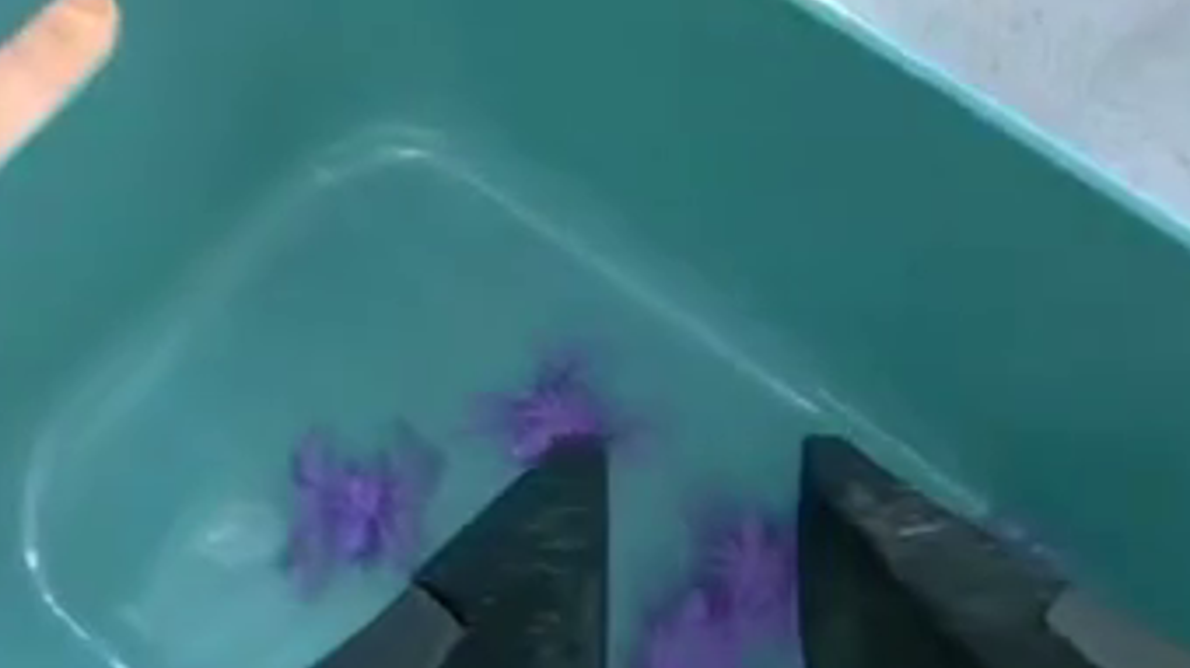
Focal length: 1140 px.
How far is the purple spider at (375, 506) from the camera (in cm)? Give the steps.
Real size ≈ 2.3 cm
Endpoints: (296, 501), (425, 510)
Apparent size = sqrt((425 - 296)^2 + (510 - 501)^2) = 129 px
Depth = focal length * real size / apparent size = 1140 * 2.3 / 129 = 20.3 cm
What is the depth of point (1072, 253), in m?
0.14
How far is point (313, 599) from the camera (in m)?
0.19
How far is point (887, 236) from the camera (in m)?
0.17
